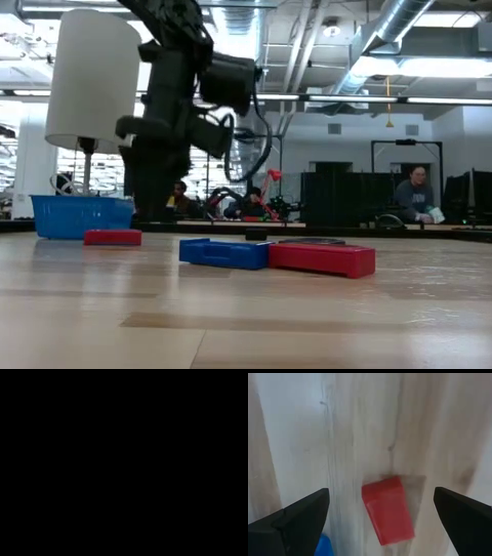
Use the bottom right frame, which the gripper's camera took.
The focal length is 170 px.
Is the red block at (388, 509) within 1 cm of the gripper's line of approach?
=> no
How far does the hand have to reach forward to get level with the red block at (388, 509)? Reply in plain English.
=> Along the gripper's pointing direction, the red block at (388, 509) lies ahead of the fingertips by 18 mm.
